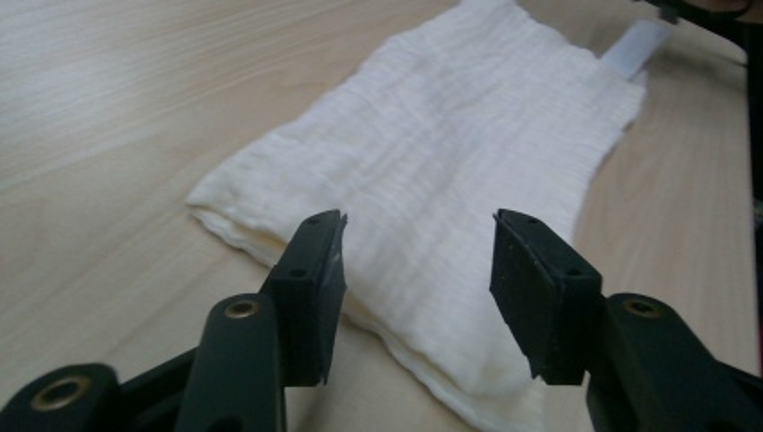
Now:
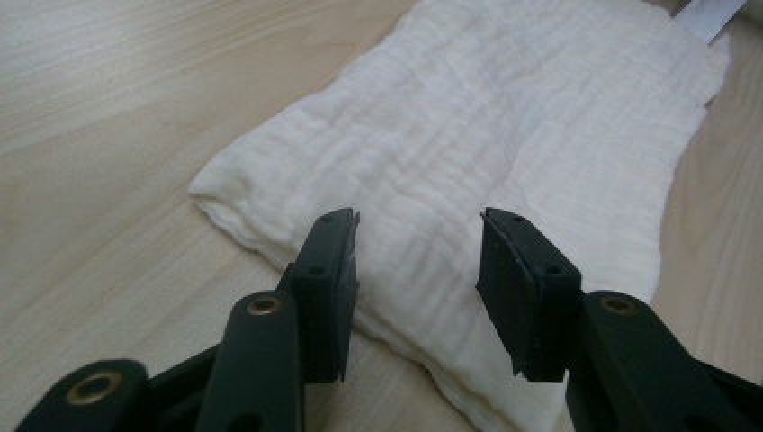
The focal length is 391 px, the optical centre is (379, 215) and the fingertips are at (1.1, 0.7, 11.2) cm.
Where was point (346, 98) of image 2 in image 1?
[313, 122]
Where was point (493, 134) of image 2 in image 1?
[435, 151]
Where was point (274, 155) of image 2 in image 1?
[256, 171]
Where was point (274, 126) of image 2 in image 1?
[255, 147]
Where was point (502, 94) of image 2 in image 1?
[446, 121]
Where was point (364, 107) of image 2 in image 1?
[329, 128]
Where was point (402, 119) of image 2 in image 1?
[361, 137]
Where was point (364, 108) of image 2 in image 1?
[329, 130]
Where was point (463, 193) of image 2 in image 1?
[410, 197]
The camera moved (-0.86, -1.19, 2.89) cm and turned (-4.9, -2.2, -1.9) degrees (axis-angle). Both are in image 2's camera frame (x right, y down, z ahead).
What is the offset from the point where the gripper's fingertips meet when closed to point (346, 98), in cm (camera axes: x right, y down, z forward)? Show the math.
In image 1: (313, 122)
Lens distortion: small
Corrected for the turn = (313, 122) rotated by (4.9, 2.2, 1.9) degrees = (331, 85)
Parallax in x = 331 - 346 = -15 px
Pixels from centre = 331 - 379 = -48 px
Depth = (focal length * move right - pixels from centre * move ahead) / parallax = (391 * (-0.86) - (-48) * 2.89) / (-15) = (-336.26 - (-138.72)) / (-15) = -197.54 / (-15) = 13.2 cm
Right of the camera = (x - centre x) * depth / focal length = (346 - 379) * 13.2 / 391 = -1.1 cm
Down from the camera = (y - centre y) * depth / focal length = (98 - 215) * 13.2 / 391 = -3.9 cm
Offset = (right, down, depth) - fingertips = (-1.1, -3.9, 13.2) - (1.1, 0.7, 11.2) = (-2.2, -4.6, 2.0) cm
Is that point where the fingertips would close? no
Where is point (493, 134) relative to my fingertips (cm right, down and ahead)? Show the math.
In image 1: (435, 151)
Lens distortion: small
Corrected for the turn = (435, 151) rotated by (4.9, 2.2, 1.9) degrees = (454, 118)
Parallax in x = 454 - 493 = -39 px
Pixels from centre = 454 - 379 = 75 px
Depth = (focal length * move right - pixels from centre * move ahead) / parallax = (391 * (-0.86) - 75 * 2.89) / (-39) = (-336.26 - 216.75) / (-39) = -553.01 / (-39) = 14.2 cm
Right of the camera = (x - centre x) * depth / focal length = (493 - 379) * 14.2 / 391 = 4.1 cm
Down from the camera = (y - centre y) * depth / focal length = (134 - 215) * 14.2 / 391 = -2.9 cm
Offset = (right, down, depth) - fingertips = (4.1, -2.9, 14.2) - (1.1, 0.7, 11.2) = (3.0, -3.6, 3.0) cm
Is that point where the fingertips would close? no
